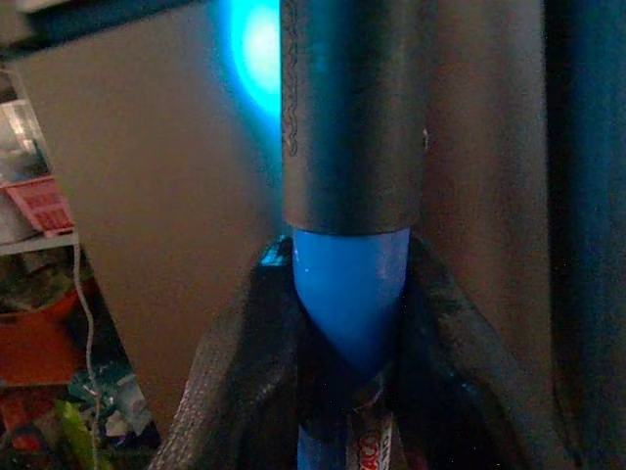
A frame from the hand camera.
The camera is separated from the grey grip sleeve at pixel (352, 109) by 2 inches.
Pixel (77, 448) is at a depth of 38 inches.
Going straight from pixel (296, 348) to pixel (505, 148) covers 14 inches.
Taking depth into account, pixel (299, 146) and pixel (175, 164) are 16 inches apart.
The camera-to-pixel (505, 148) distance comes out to 14 inches.
